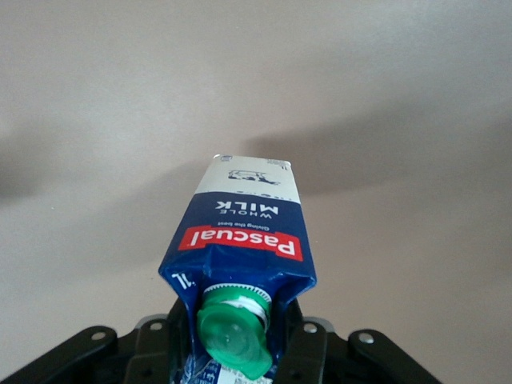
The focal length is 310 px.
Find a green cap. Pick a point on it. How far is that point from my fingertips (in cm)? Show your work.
Where the fingertips would meet: at (239, 312), depth: about 16.4 cm
Green cap: at (230, 330), depth: about 12.3 cm
Forward = object depth - fingertip depth = 12.3 - 16.4 = -4.1 cm
Right of the fingertips: about -0.1 cm
Down from the fingertips: about -0.9 cm
Straight-line distance = sqrt(forward^2 + right^2 + down^2) = sqrt((-4.1)^2 + (-0.1)^2 + (-0.9)^2) = 4.2 cm
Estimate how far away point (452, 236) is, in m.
0.432
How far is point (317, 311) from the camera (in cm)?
46.9
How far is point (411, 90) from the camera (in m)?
0.368
